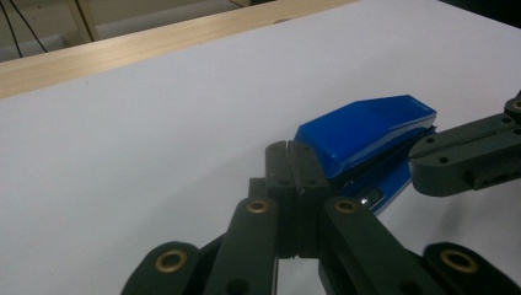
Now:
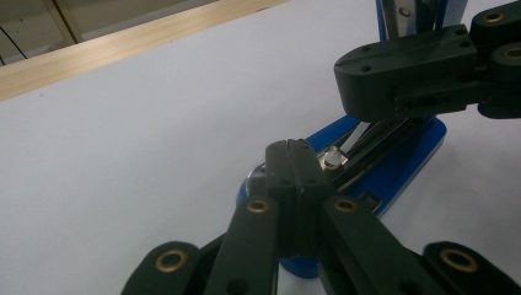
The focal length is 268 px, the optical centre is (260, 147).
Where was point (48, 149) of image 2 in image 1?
[95, 129]
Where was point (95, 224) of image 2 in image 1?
[140, 196]
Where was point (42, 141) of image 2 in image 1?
[90, 122]
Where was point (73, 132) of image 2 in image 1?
[116, 116]
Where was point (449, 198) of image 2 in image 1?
[444, 199]
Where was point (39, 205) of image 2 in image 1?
[91, 176]
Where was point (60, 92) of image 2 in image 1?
[103, 80]
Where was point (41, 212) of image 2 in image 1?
[93, 181]
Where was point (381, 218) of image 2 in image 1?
[386, 210]
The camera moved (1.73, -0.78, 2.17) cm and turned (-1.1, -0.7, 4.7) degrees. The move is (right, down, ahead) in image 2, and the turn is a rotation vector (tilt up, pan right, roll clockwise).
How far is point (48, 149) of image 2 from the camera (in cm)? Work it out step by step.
Match in image 1: (95, 129)
Lens distortion: small
Without the rotation = (95, 129) rotated by (1.1, 0.7, -4.7) degrees = (98, 137)
Parallax in x = 98 − 48 = 50 px
Pixels from centre = 98 − 260 = -162 px
Depth = (focal length × move right − pixels from centre × move ahead) / parallax = (268 × 1.73 − (-162) × 2.17) / 50 = (463.64 − (-351.54)) / 50 = 815.18 / 50 = 16.3 cm
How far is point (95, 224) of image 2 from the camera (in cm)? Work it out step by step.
Match in image 1: (140, 196)
Lens distortion: small
Without the rotation = (140, 196) rotated by (1.1, 0.7, -4.7) degrees = (148, 200)
Parallax in x = 148 − 95 = 53 px
Pixels from centre = 148 − 260 = -112 px
Depth = (focal length × move right − pixels from centre × move ahead) / parallax = (268 × 1.73 − (-112) × 2.17) / 53 = (463.64 − (-243.04)) / 53 = 706.68 / 53 = 13.3 cm
